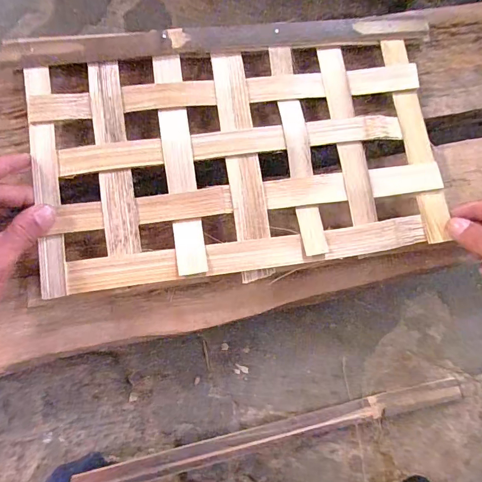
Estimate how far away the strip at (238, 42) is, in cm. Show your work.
Endpoints: (0, 55), (428, 25)
True size ≈ 38.5 cm
Size in pixels = √((428 − 0)² + (55 − 25)²) = 429 px
Focal length ≈ 390 px
Depth = focal length × true size / size in pixels = 390 × 38.5 / 429 = 35.0 cm
